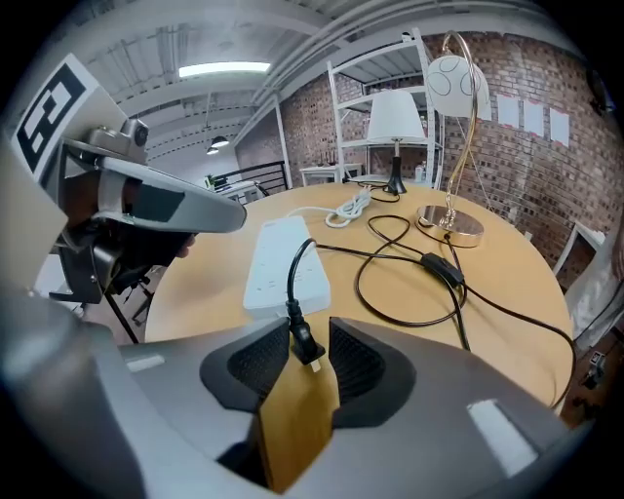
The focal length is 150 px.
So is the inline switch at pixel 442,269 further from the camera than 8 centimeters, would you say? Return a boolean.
true
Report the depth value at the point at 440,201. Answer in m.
The point at 440,201 sits about 0.390 meters away.
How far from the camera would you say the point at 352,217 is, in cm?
It's about 30.3 centimeters away.
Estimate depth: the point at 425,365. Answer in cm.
About 4.1 centimeters from the camera.
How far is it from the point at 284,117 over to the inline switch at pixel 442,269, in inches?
Just about 152.3 inches.
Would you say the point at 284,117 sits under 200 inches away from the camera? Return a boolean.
true
